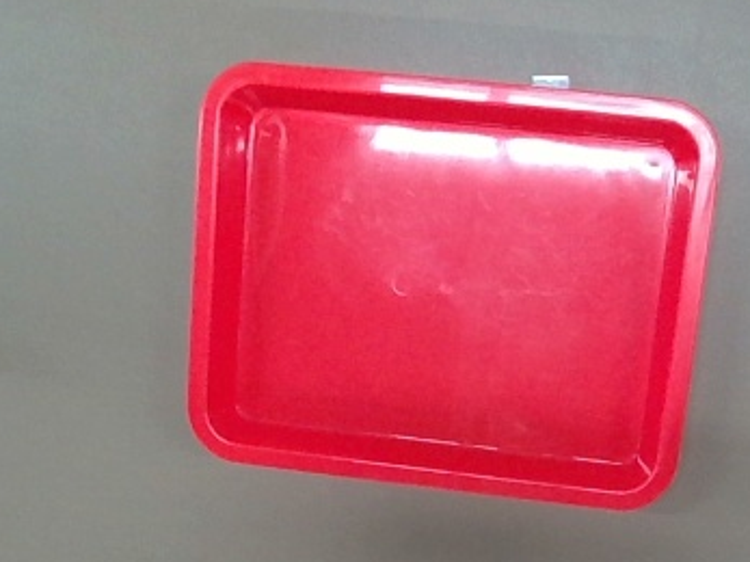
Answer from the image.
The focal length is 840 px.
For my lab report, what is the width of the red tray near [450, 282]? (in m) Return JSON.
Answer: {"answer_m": 0.333}
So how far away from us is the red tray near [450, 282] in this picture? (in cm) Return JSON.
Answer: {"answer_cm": 57.0}
